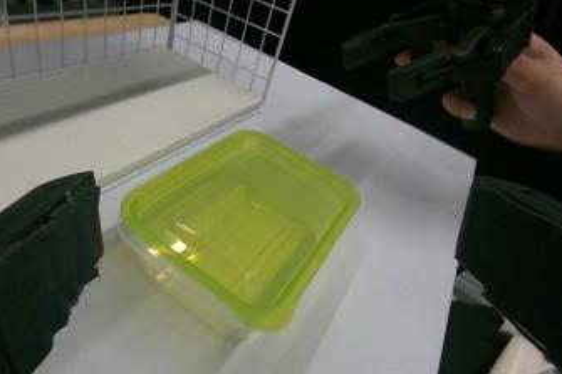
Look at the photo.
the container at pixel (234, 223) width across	11.2 cm.
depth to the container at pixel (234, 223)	28.2 cm.
